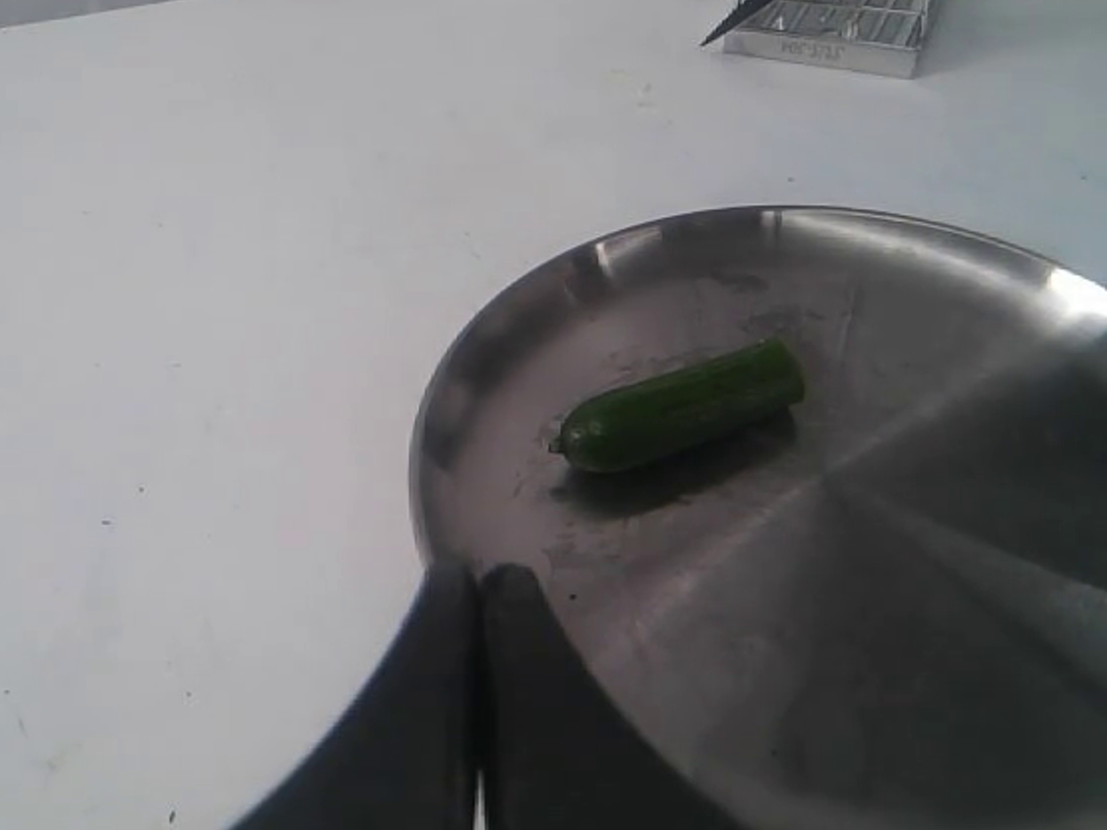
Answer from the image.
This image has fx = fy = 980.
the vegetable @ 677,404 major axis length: 9 cm
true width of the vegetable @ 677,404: 3 cm
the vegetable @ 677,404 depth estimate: 31 cm
